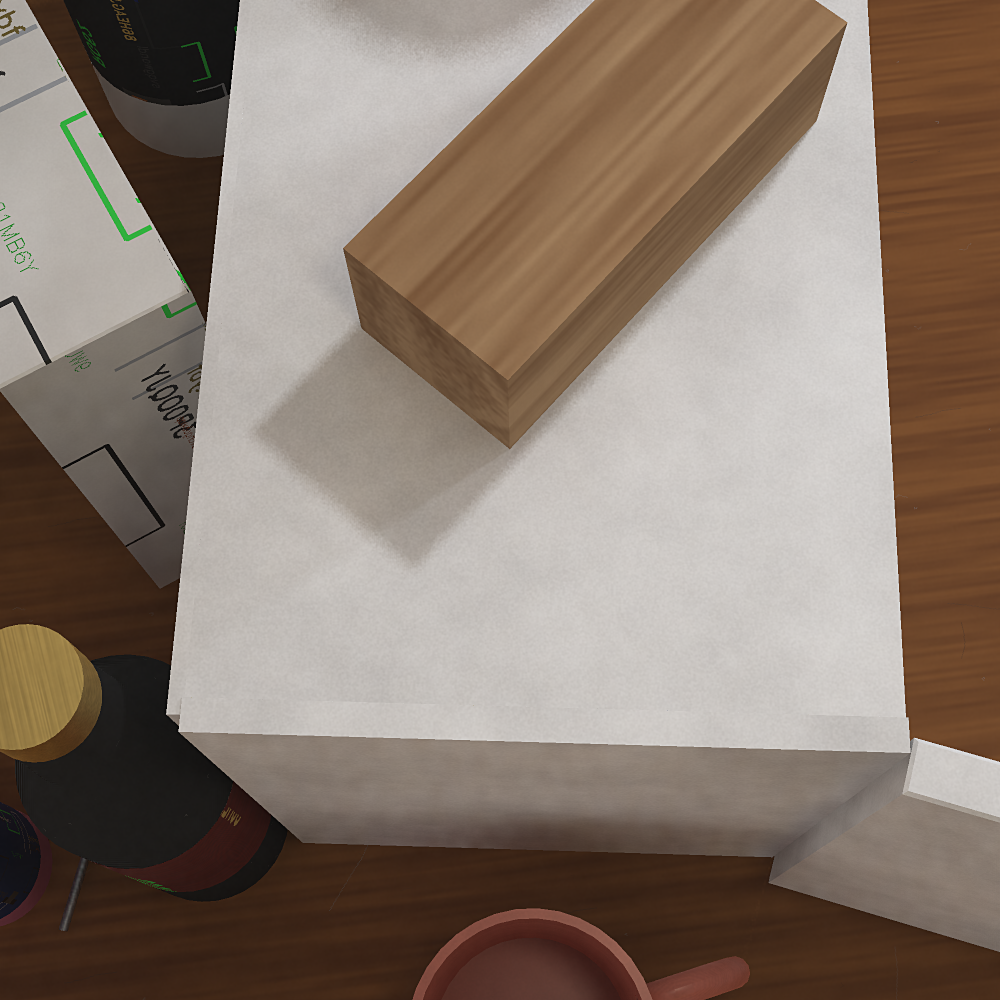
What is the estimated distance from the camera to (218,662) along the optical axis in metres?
0.38

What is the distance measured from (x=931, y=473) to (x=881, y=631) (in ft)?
0.86

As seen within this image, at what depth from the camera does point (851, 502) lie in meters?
0.39

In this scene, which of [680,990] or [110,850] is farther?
[680,990]

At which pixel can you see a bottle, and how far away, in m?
[124,771], 0.414 m

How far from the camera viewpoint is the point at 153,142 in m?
0.67

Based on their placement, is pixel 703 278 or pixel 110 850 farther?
pixel 110 850

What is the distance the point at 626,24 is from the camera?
0.39 metres

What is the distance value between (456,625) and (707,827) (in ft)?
0.54

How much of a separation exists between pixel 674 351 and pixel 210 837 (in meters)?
0.21

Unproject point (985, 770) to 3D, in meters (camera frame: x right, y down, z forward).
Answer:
(0.114, 0.064, 0.367)

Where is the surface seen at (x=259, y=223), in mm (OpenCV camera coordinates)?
(-65, -74, 418)

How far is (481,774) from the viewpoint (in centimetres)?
41.8

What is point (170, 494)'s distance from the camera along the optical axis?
0.54m

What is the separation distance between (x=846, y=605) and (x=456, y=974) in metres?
0.25

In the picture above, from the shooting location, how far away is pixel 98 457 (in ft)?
1.61

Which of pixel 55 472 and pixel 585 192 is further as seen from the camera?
pixel 55 472

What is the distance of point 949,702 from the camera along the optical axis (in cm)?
59.4
